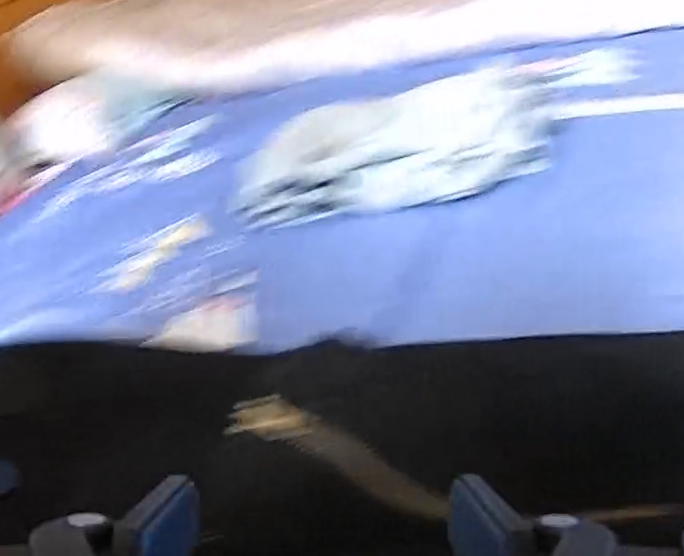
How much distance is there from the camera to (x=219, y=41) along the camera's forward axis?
121.4 cm

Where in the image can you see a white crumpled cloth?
(408, 152)

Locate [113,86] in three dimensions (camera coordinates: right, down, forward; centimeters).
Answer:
(-39.9, -34.1, 115.6)

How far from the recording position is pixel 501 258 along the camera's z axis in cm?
47.5

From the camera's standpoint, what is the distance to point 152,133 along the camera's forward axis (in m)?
1.089

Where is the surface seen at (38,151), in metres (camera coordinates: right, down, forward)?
(-0.502, -0.216, 1.074)

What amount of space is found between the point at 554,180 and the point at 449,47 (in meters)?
0.461

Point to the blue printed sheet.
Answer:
(564, 253)

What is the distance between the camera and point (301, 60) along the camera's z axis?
1.046 m

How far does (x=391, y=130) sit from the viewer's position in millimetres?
624

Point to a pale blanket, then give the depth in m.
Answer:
(518, 5), 0.897 m

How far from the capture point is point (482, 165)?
0.547 metres

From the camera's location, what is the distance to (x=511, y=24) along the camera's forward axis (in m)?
0.891

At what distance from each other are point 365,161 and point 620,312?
271 millimetres

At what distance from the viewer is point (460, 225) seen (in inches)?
21.05
